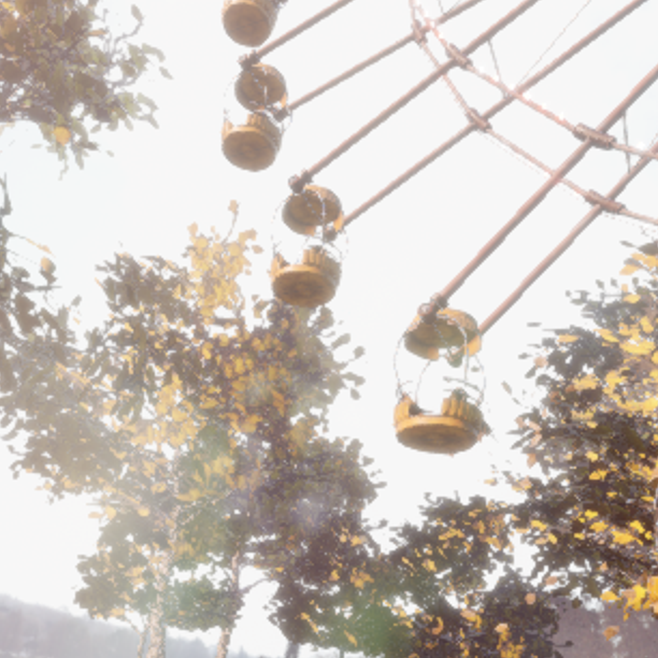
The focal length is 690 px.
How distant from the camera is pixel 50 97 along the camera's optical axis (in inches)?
1285

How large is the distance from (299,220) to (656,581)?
12.3 m

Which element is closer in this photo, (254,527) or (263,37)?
(263,37)

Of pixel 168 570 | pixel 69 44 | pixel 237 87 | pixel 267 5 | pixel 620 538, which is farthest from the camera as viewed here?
pixel 168 570

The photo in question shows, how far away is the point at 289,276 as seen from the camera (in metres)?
16.8

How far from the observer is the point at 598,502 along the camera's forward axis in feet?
65.0

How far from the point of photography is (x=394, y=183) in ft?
62.3

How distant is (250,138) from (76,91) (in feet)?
43.0

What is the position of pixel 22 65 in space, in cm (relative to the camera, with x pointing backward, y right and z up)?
(-2813, -1211, 999)

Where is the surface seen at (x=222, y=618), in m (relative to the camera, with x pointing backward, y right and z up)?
(-42.79, -7.14, -19.33)

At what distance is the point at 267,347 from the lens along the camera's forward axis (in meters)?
42.8

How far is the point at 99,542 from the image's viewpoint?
43.7 metres

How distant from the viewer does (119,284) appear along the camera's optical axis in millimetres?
40490

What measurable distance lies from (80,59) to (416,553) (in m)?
27.6

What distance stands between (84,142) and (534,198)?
79.7ft

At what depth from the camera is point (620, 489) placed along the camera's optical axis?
63.7ft

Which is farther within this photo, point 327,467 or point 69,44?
point 327,467

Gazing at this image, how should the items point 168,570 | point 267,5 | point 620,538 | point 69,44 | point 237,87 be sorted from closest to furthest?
1. point 620,538
2. point 237,87
3. point 267,5
4. point 69,44
5. point 168,570

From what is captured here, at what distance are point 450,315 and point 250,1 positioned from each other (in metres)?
14.2

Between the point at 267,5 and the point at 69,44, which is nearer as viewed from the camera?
the point at 267,5

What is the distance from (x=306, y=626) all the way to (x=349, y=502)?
37.5 ft

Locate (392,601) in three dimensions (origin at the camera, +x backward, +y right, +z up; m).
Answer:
(-41.68, 3.94, -17.38)

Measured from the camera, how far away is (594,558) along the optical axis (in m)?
20.8
